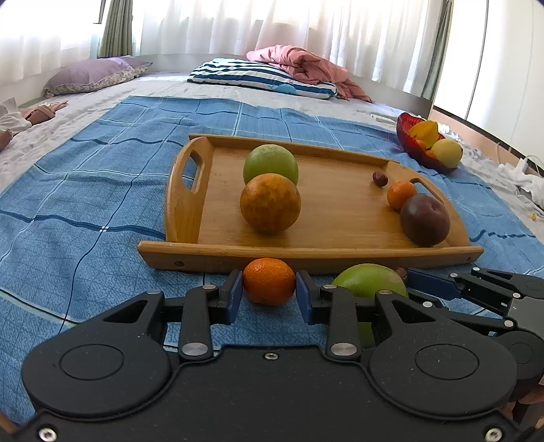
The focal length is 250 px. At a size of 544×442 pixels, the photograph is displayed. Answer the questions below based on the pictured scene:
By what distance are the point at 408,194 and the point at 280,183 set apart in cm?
18.2

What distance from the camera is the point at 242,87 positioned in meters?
1.044

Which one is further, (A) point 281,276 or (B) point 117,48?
(B) point 117,48

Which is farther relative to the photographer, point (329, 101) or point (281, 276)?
point (329, 101)

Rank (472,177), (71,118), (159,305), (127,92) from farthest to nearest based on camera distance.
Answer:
(127,92) → (472,177) → (71,118) → (159,305)

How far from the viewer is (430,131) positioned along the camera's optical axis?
56.1 cm

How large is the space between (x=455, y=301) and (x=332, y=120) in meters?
0.581

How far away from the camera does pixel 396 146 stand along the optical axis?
2.005ft

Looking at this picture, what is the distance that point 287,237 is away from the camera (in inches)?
9.23

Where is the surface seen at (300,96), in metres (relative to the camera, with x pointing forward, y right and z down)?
(1.042, 0.130, -0.526)

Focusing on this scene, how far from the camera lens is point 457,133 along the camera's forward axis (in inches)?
49.07

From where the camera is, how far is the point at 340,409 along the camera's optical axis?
4.0 centimetres

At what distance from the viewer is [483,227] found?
0.308m

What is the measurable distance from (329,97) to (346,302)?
1.294 m

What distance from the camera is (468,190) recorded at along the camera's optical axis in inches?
18.50

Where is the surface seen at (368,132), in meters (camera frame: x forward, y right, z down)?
(0.651, 0.271, -0.231)

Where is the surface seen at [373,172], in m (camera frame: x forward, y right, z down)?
(0.403, 0.174, -0.072)

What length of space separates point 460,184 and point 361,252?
0.507m

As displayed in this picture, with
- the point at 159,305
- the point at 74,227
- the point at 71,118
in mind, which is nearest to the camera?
the point at 159,305

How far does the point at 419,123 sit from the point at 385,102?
4.232 feet

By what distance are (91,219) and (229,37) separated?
63.37 inches

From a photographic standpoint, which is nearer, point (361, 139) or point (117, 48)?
point (361, 139)

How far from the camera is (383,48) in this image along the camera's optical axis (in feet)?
4.567
